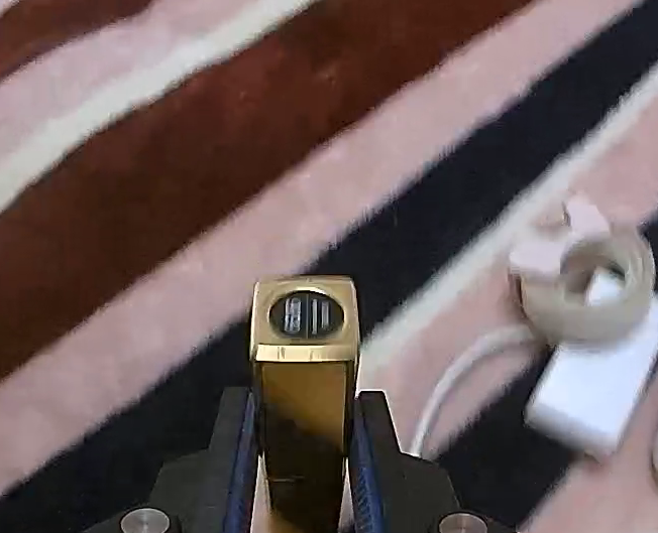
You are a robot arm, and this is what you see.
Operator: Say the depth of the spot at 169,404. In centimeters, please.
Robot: approximately 17.3 cm
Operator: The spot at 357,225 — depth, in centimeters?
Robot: approximately 20.2 cm
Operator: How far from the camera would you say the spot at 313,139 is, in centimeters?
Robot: approximately 22.3 cm
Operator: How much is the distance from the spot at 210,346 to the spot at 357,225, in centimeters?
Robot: approximately 6.1 cm
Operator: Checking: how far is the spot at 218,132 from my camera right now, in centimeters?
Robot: approximately 22.8 cm
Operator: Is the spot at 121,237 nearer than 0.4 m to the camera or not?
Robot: yes
